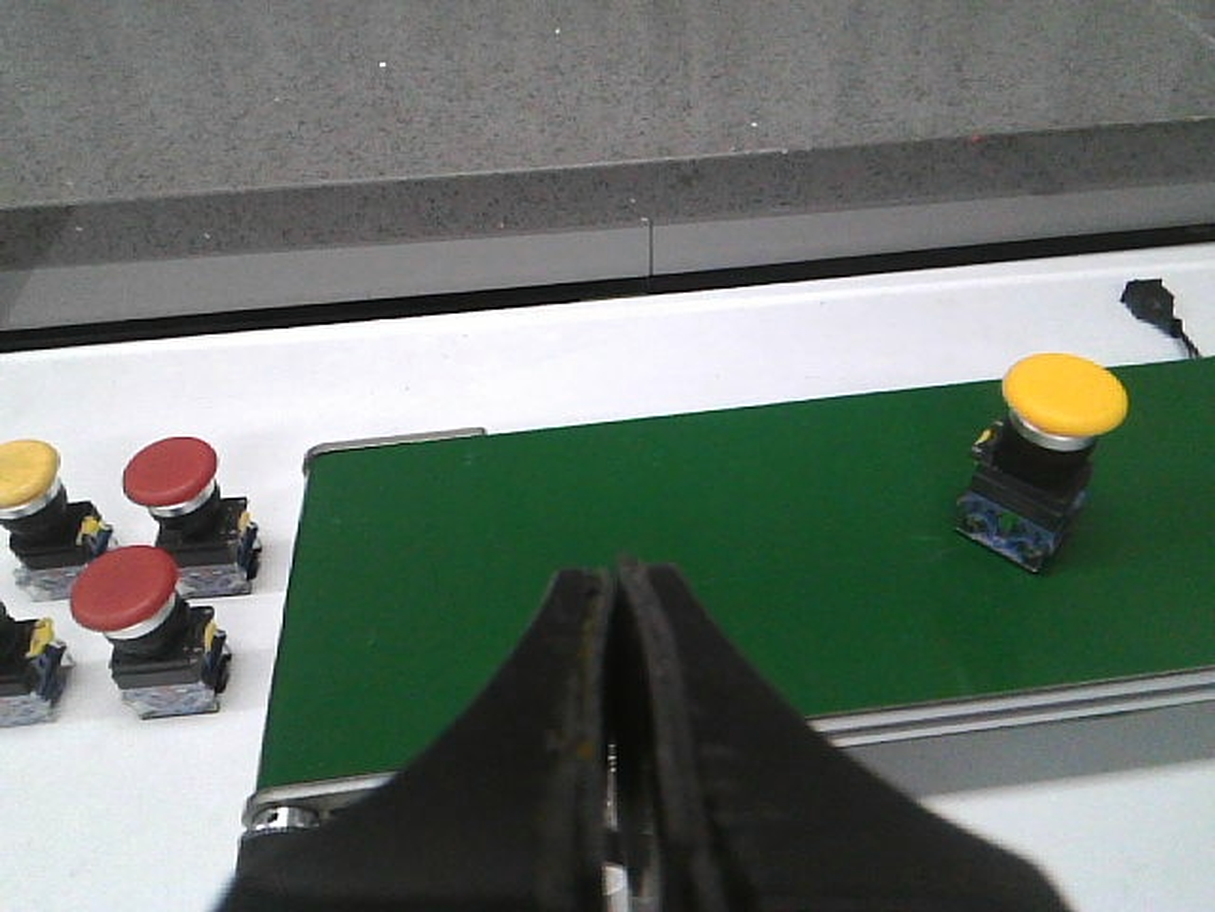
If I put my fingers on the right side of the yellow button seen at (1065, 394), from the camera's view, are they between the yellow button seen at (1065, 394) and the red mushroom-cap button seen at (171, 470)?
no
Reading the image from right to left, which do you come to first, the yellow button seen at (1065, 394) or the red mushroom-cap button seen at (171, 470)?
the yellow button
